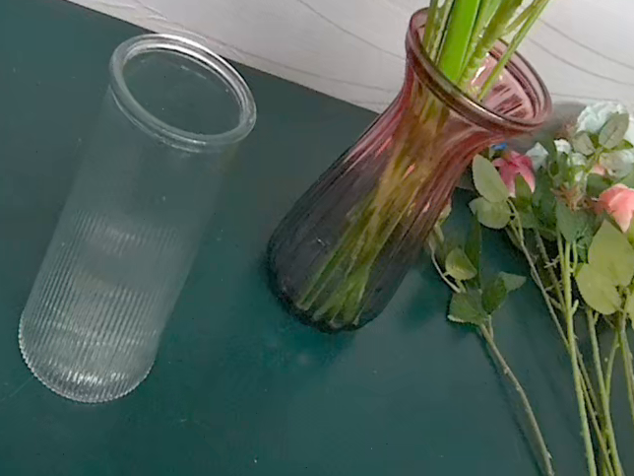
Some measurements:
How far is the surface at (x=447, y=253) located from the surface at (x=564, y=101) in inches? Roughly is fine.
12 inches
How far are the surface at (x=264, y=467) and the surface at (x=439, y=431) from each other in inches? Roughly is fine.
6 inches
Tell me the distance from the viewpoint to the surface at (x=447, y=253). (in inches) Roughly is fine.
25 inches
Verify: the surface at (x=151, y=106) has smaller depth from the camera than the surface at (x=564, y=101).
Yep
